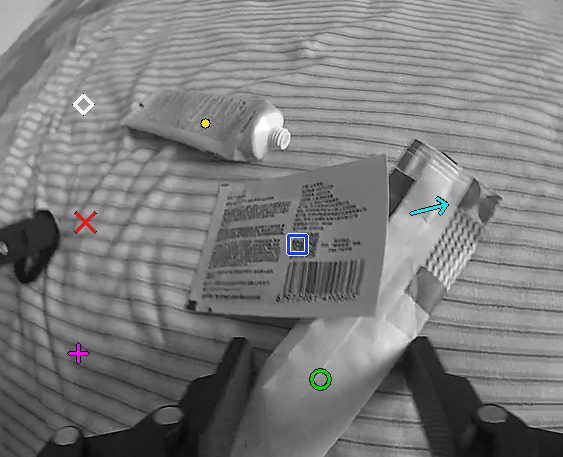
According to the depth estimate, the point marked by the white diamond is 231 millimeters from the camera.
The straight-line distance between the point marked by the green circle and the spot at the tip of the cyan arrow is 73 millimeters.
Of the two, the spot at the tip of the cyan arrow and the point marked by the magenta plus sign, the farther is the point marked by the magenta plus sign.
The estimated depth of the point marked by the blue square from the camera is 125 millimeters.
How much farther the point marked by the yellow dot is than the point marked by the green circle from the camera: 69 millimeters.
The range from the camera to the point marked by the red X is 174 millimeters.
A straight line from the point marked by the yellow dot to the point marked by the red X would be 82 millimeters long.
